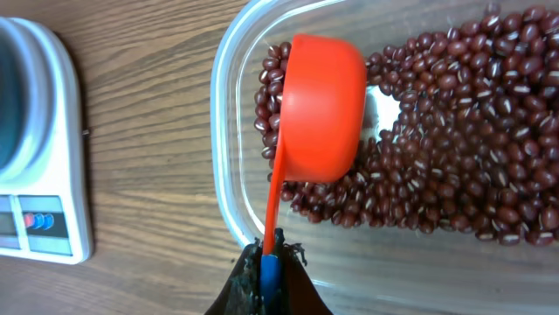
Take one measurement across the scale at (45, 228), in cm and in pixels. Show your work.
Actual span ~ 20.7 cm
Edges: (46, 28), (46, 260)
Span in pixels = 260 - 28 = 232 px
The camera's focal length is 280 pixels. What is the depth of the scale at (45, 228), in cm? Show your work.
Depth = focal length * actual span / span in pixels = 280 * 20.7 / 232 = 25.0 cm
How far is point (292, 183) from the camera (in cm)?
14.8
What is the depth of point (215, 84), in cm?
11.5
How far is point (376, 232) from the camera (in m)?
0.165
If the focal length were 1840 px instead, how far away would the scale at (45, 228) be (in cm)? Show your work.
Depth = focal length * actual span / span in pixels = 1840 * 20.7 / 232 = 164.2 cm
